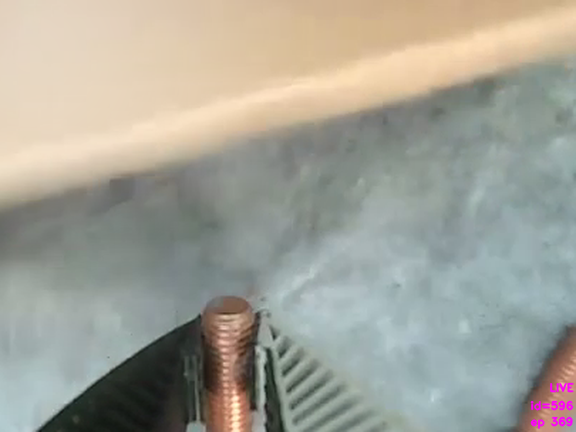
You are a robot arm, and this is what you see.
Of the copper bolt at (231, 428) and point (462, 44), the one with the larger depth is the copper bolt at (231, 428).
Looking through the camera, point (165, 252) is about 130 mm away.
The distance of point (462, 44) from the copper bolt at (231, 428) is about 83 mm.
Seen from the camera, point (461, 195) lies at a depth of 125 mm.
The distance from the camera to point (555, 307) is 135 mm.
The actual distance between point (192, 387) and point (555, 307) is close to 76 mm.
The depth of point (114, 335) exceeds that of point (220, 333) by 25 mm.
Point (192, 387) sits 116 mm from the camera.
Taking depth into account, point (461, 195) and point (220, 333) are 53 mm apart.
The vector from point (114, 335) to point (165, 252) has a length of 25 mm.
